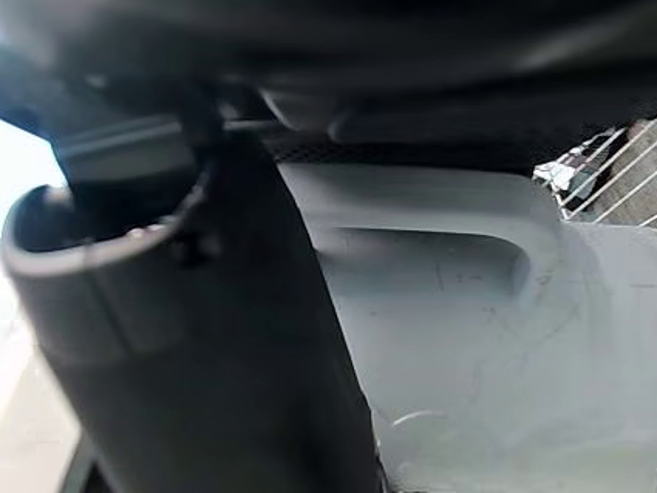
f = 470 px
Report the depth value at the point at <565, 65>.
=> 4.7 centimetres
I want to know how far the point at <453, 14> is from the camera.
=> 4.4 centimetres
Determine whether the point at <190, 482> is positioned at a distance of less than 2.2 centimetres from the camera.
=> No
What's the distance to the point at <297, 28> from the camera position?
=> 4.5 centimetres
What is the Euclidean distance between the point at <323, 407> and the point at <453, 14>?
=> 4.6 centimetres
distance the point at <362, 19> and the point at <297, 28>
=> 0.6 centimetres
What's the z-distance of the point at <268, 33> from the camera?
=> 4.6 centimetres
